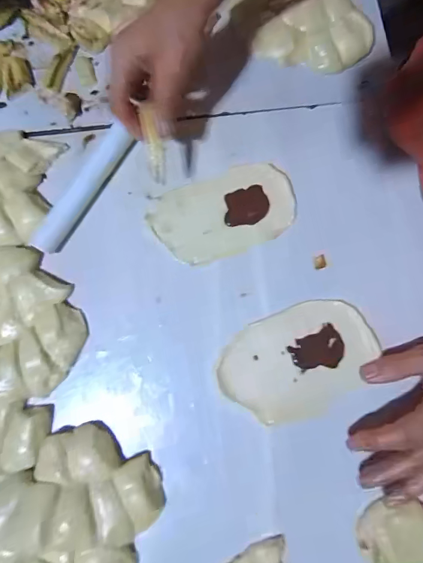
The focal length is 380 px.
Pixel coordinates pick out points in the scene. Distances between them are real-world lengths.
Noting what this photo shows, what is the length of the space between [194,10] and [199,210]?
185 millimetres

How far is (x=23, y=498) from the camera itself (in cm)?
36.0

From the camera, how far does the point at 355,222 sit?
0.440 m

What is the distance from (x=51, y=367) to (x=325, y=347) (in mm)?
256

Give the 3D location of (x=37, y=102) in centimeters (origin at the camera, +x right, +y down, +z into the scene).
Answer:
(-19.5, -20.5, 40.0)

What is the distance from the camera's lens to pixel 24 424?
373 mm

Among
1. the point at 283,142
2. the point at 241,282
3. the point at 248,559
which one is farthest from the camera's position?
the point at 241,282

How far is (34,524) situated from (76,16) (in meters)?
0.499

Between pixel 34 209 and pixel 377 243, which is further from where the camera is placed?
pixel 377 243

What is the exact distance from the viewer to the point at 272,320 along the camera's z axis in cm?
38.0

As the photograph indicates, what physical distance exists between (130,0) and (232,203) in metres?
0.271

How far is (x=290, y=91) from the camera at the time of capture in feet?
1.292

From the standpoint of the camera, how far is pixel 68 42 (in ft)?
1.310

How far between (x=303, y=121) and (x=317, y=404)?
0.296 m

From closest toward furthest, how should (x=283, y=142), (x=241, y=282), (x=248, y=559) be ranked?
(x=248, y=559) → (x=283, y=142) → (x=241, y=282)

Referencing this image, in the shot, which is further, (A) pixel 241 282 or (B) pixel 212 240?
(A) pixel 241 282

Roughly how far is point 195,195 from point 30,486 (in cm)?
29.4

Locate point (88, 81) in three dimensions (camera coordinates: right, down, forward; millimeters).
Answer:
(-139, -231, 398)

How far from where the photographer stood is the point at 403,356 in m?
0.358

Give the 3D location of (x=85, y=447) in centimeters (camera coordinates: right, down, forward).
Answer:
(-11.1, 14.0, 37.5)

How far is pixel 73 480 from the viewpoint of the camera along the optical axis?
1.193 ft

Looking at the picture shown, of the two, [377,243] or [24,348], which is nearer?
[24,348]

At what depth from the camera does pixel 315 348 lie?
1.234 feet
